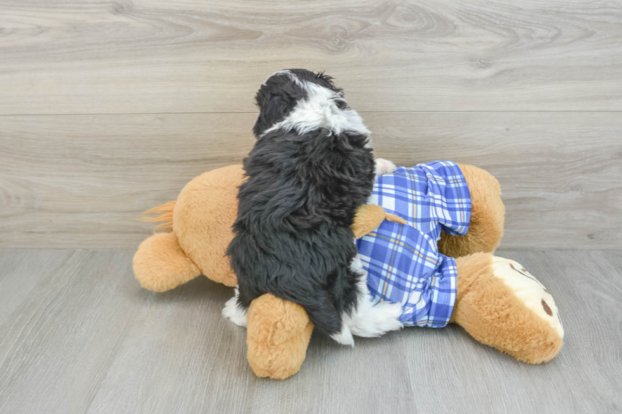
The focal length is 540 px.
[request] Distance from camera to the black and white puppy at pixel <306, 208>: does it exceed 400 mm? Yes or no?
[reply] yes
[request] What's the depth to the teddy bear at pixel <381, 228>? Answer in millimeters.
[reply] I'd estimate 617 mm.
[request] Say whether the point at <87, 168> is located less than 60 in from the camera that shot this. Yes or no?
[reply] yes
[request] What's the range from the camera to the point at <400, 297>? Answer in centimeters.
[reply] Approximately 62 cm.
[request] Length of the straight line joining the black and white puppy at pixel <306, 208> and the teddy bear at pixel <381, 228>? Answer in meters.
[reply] ~0.11 m
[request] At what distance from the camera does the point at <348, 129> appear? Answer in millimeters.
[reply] Somewhere near 574 mm.
